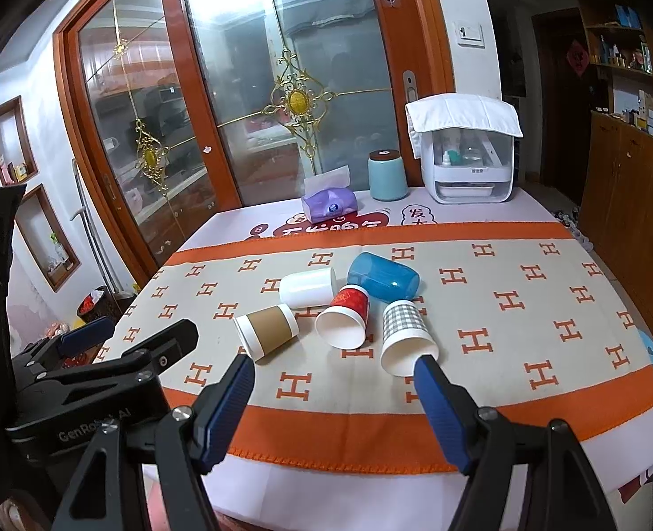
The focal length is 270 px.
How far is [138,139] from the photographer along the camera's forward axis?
34.59 inches

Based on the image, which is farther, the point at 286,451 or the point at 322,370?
the point at 322,370

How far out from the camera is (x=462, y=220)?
0.61m

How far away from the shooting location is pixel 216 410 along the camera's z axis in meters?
0.08

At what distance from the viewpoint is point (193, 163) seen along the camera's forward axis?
101.5cm

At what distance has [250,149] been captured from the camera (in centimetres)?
87.5

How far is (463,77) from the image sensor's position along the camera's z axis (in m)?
0.59

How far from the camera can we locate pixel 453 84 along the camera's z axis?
615 mm

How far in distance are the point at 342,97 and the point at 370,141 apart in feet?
0.57

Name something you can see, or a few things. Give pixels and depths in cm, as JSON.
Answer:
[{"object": "orange-bordered runner", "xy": [534, 300], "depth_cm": 36.2}, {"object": "pale tablecloth", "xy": [244, 222], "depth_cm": 84.8}]

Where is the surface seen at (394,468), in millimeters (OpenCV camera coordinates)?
(73, 217, 227)

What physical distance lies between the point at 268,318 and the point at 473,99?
69.7 centimetres

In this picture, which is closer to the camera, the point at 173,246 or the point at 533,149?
the point at 173,246

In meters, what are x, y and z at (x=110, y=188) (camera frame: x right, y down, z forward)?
(-1.104, -0.416, 1.025)

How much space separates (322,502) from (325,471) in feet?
0.13

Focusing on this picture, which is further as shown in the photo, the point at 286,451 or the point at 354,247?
the point at 354,247

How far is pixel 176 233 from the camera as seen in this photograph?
5.044 feet

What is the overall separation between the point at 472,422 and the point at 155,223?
1.82 m
